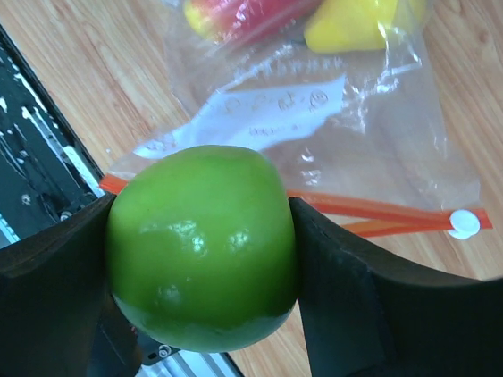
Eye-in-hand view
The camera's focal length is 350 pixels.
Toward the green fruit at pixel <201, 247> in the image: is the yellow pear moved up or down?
down
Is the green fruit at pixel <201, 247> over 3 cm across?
yes
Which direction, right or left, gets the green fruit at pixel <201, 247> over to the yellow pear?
right
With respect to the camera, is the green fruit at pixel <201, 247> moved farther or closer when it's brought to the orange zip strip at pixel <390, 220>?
farther
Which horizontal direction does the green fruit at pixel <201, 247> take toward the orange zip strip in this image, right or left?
right
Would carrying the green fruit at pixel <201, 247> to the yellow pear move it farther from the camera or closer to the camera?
farther
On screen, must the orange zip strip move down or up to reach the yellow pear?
up
